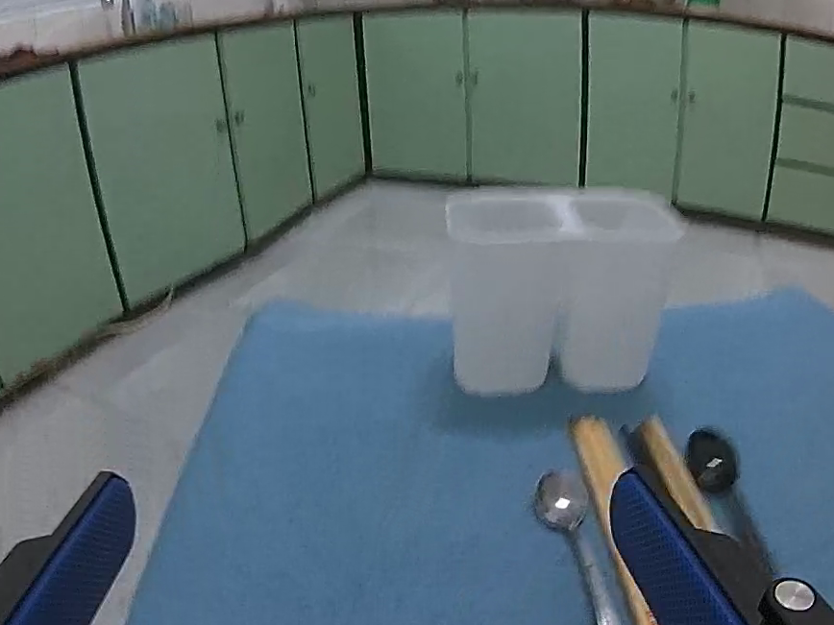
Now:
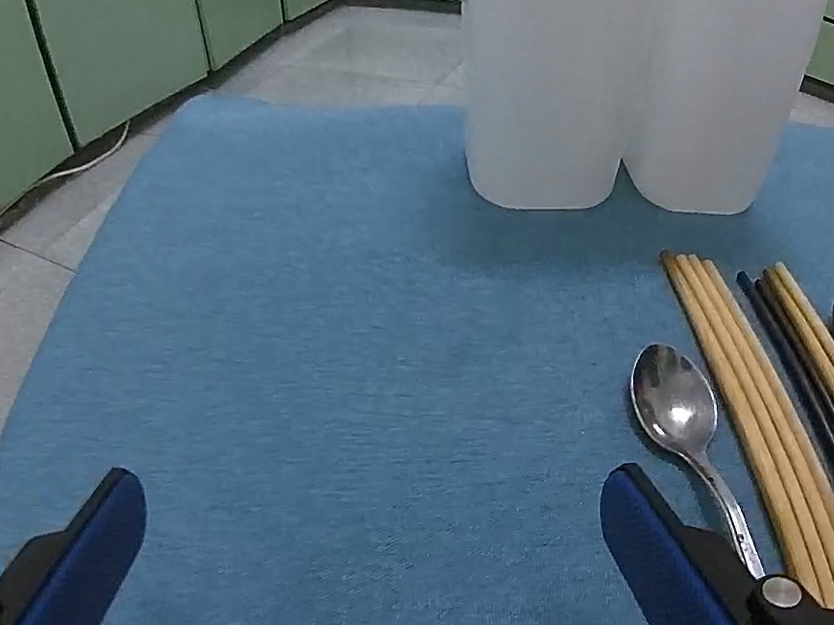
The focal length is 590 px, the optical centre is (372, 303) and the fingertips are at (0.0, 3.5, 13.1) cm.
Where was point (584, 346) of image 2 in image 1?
[512, 473]
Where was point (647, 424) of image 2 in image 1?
[542, 514]
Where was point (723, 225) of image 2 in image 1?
[619, 395]
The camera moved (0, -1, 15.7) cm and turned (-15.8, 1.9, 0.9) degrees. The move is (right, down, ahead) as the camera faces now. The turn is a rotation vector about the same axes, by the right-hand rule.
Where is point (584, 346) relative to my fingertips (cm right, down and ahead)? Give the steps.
Same point in image 1: (512, 473)
Lens distortion: small
Corrected for the turn = (512, 473) rotated by (15.8, -1.9, -0.9) degrees = (488, 303)
Parallax in x = 488 - 584 = -96 px
Pixels from centre = 488 - 372 = 116 px
Depth = (focal length * move right - pixels from centre * move ahead) / parallax = (590 * 0 - 116 * 15.7) / (-96) = (0 - 1821.2) / (-96) = -1821.2 / (-96) = 19.0 cm
Right of the camera ≈ 7.1 cm
Down from the camera ≈ 1.5 cm
From the fingertips = (right, down, depth) - fingertips = (7.1, 1.5, 19.0) - (0.0, 3.5, 13.1) = (7.1, -2.0, 5.9) cm
Would the fingertips close on that exact spot? no
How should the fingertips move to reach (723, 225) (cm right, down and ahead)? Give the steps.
Same point in image 1: (619, 395)
Lens distortion: too large to triangulate
Depth ≈ 23.3 cm
Right of the camera ≈ 16.0 cm
Down from the camera ≈ -3.6 cm
From the fingertips = (right, down, depth) - fingertips = (16.0, -3.6, 23.3) - (0.0, 3.5, 13.1) = (16.0, -7.1, 10.2) cm
Would the fingertips close on that exact spot? no
